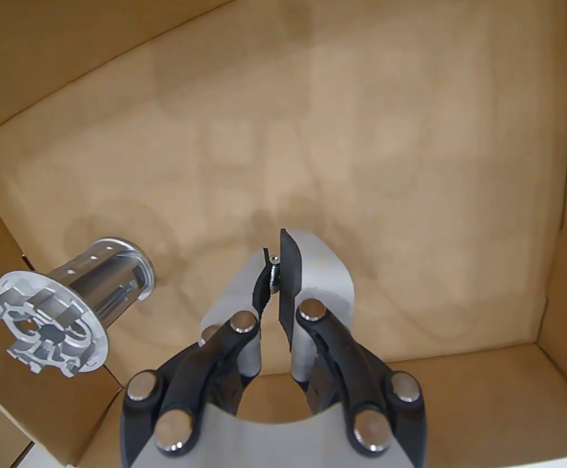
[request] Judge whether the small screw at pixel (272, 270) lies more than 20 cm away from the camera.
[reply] No.
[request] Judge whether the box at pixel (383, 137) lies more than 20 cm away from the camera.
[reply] No.
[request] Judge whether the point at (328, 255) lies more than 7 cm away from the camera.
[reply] Yes.
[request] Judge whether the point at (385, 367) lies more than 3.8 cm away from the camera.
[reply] Yes.
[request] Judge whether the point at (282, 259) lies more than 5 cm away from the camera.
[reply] Yes.
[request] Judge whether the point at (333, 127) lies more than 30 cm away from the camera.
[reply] No.
